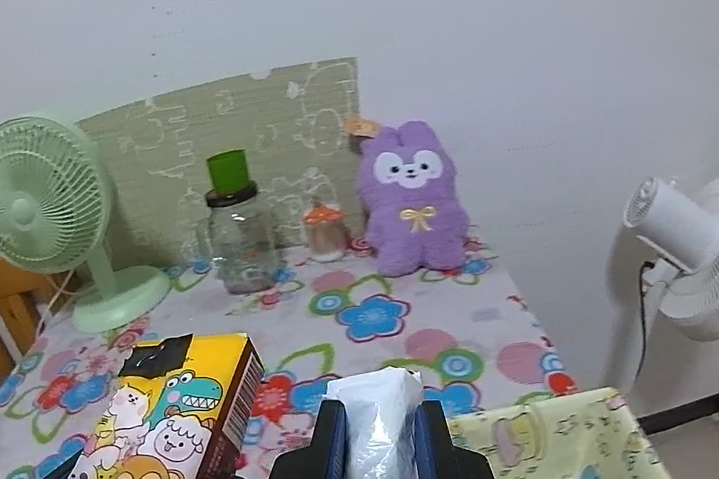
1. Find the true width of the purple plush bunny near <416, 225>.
Roughly 4.7in.
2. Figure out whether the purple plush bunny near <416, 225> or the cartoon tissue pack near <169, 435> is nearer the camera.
Should be the cartoon tissue pack.
